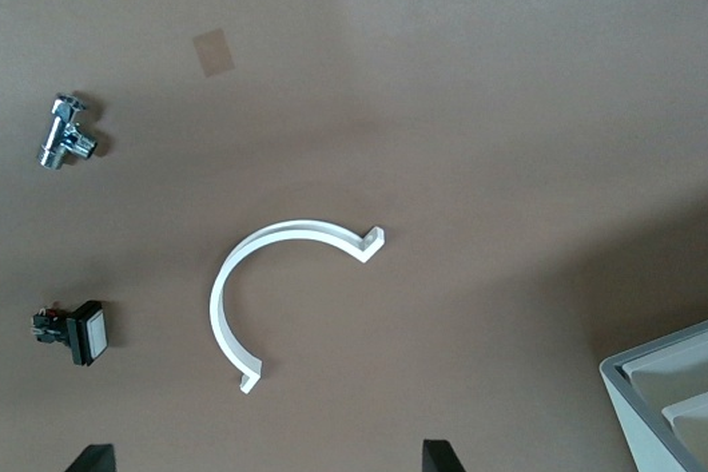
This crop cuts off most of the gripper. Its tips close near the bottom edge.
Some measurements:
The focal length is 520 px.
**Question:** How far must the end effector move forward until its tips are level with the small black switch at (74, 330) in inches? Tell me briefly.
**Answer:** Still 10.9 inches.

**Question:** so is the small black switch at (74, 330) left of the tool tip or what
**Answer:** yes

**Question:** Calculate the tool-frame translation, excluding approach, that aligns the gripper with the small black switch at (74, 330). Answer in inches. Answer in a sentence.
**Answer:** It's 7.4 inches to the left and 1.1 inches down in the gripper's frame.

